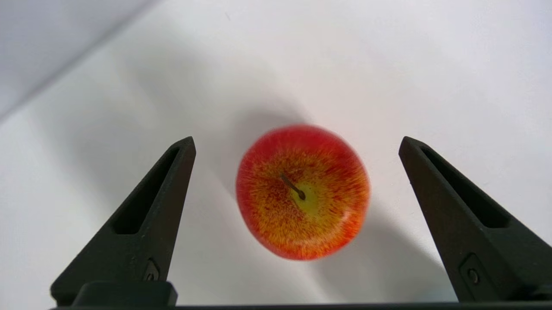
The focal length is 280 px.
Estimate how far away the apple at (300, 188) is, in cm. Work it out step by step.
Actual size ≈ 7.8 cm
Edge pixels: (261, 136), (343, 246)
Size in the image = sqrt((343 - 261)^2 + (246 - 136)^2) = 137 px
Depth = focal length * actual size / size in the image = 280 * 7.8 / 137 = 15.9 cm
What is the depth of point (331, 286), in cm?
21.1
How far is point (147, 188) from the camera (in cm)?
9.0
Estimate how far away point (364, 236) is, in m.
0.212
